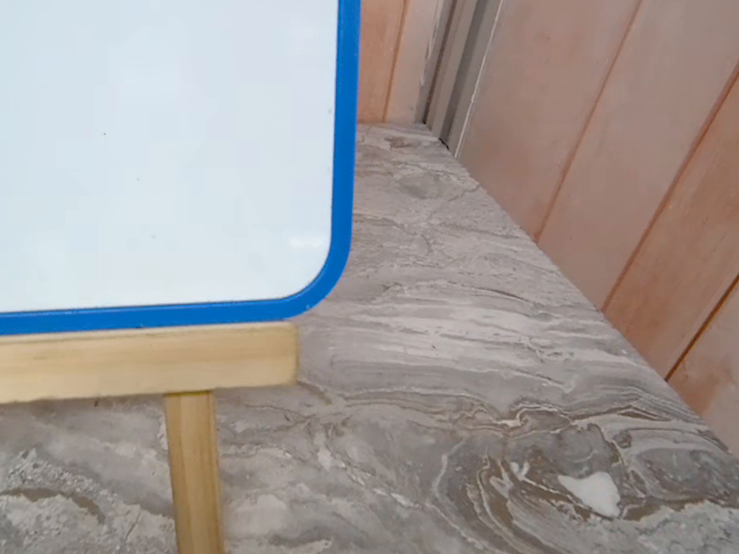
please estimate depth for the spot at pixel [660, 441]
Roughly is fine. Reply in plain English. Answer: It's roughly 28 cm from the lens.
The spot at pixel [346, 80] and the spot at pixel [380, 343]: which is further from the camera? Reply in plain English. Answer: Probably the spot at pixel [380, 343].
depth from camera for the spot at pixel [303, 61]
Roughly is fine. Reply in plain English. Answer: It's roughly 15 cm from the lens.
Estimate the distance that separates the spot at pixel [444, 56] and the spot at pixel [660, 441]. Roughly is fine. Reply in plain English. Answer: Around 33 cm, point to point.
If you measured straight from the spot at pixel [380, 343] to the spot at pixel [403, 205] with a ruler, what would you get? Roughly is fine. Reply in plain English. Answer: About 13 cm.
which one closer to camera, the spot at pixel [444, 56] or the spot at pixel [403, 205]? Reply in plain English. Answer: Should be the spot at pixel [403, 205].
